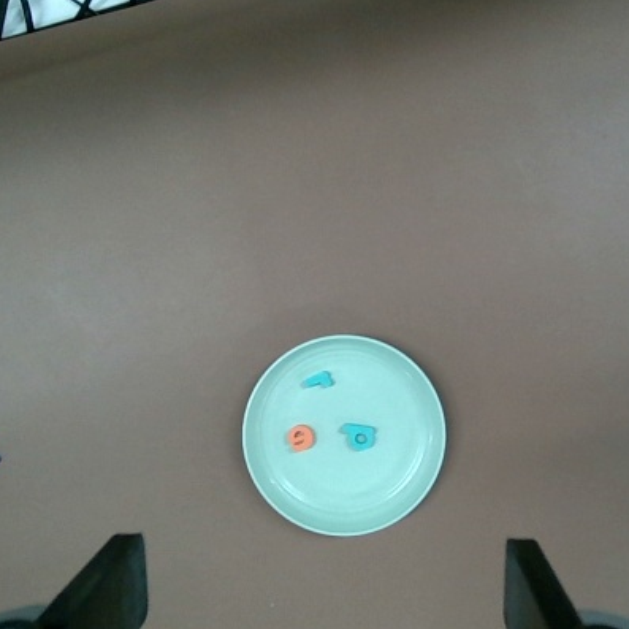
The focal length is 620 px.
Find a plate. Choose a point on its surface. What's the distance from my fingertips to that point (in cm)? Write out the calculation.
Where the fingertips would meet: at (331, 552), depth ≈ 16.4 cm
Plate: at (344, 417), depth ≈ 62.2 cm
Ahead = object depth - fingertip depth = 62.2 - 16.4 = 45.8 cm
Right of the fingertips ≈ -1.6 cm
Down from the fingertips ≈ 3.0 cm
Distance = sqrt(ahead^2 + right^2 + down^2) = sqrt(45.8^2 + (-1.6)^2 + 3.0^2) = 45.9 cm
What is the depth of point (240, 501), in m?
0.627
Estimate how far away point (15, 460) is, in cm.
62.3
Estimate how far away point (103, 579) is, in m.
0.126
